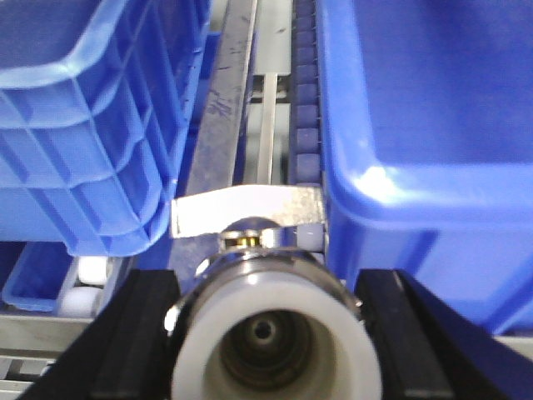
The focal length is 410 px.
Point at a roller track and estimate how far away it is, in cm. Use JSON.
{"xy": [304, 100], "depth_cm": 45.1}
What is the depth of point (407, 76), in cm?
42.9
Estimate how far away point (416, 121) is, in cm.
39.4
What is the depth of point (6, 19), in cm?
47.4
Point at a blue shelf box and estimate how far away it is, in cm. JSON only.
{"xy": [434, 125], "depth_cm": 39.0}
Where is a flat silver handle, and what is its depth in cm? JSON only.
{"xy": [246, 209], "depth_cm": 13.7}
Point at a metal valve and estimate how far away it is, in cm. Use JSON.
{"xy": [250, 237], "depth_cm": 12.4}
